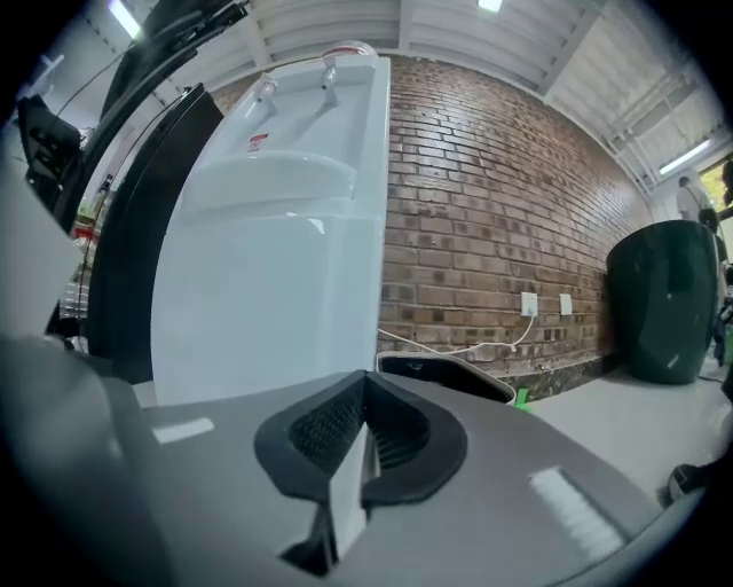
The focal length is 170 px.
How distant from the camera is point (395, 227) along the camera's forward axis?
21.60 inches

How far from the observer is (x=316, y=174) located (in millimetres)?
136

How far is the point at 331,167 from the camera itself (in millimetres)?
136

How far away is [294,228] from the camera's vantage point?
0.479ft

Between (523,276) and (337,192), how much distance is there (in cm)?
71.7

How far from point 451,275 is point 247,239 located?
0.54 metres

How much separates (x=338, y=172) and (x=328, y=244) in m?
0.07

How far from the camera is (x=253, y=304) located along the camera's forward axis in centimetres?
14.2

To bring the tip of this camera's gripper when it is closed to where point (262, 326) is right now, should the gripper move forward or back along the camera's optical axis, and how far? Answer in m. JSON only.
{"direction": "forward", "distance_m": 0.034}

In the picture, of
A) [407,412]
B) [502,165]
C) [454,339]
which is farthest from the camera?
[502,165]

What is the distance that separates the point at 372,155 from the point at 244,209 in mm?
141

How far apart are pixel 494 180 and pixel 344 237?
31.88 inches

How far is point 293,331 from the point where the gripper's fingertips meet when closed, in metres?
0.07

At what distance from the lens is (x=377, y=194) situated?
0.14 metres

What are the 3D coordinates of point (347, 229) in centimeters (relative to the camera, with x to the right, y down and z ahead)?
(-1.7, -5.3, 14.7)

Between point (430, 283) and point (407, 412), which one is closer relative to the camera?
point (407, 412)

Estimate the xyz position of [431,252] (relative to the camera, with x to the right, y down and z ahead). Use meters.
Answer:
(0.206, -0.120, 0.535)

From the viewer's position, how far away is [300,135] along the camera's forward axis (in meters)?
0.19

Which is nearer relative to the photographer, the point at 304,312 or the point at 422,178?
the point at 304,312

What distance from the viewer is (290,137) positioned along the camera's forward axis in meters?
0.19

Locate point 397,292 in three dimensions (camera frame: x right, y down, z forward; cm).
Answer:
(9.3, 0.9, 52.4)

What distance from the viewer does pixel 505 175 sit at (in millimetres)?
565

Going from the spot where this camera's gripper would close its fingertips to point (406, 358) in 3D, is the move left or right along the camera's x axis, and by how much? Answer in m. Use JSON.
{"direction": "right", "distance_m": 0.098}

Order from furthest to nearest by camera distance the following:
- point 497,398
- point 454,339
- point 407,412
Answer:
point 454,339
point 497,398
point 407,412

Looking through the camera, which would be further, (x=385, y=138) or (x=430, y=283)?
(x=430, y=283)

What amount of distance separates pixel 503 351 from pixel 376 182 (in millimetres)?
654

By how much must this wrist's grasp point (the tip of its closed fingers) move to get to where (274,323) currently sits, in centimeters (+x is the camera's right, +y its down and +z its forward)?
(-7.5, -2.3, 3.4)
